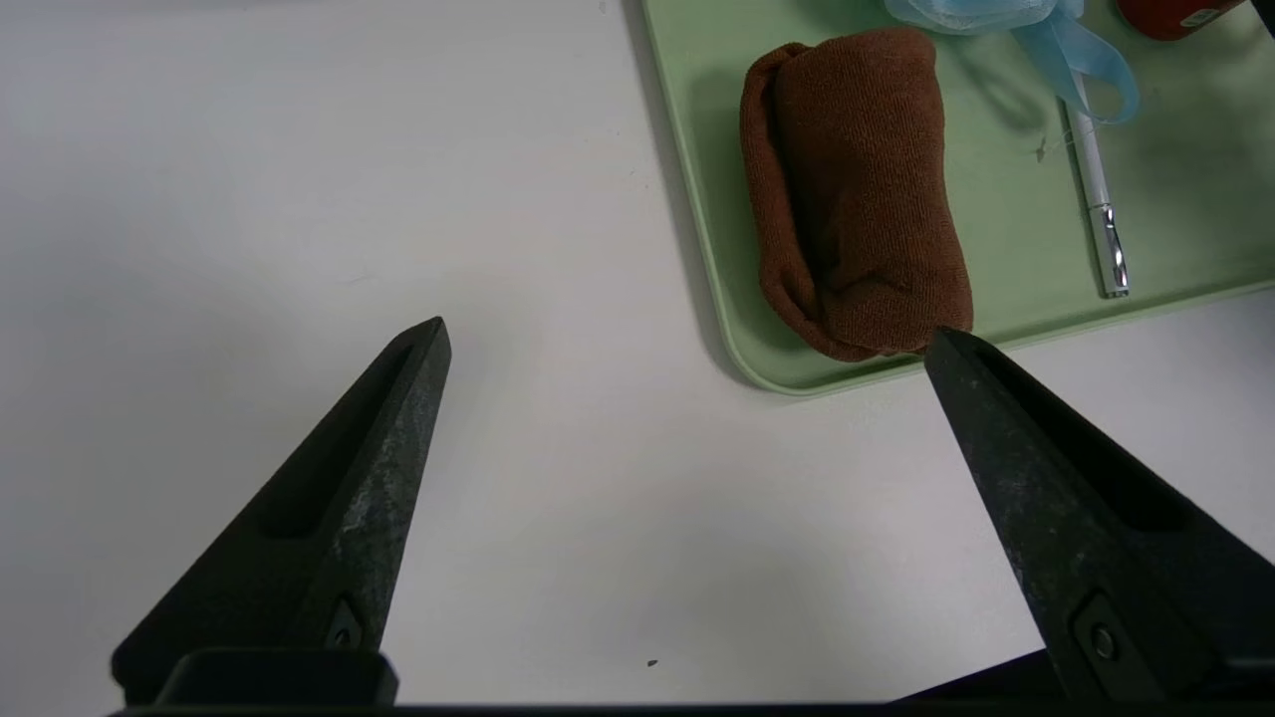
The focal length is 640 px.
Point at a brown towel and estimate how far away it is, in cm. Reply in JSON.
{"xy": [865, 280], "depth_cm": 24.9}
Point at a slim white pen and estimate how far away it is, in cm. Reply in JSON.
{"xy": [1109, 247], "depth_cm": 31.7}
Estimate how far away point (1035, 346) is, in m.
0.314
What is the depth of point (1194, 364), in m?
0.328
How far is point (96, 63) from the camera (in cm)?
26.5
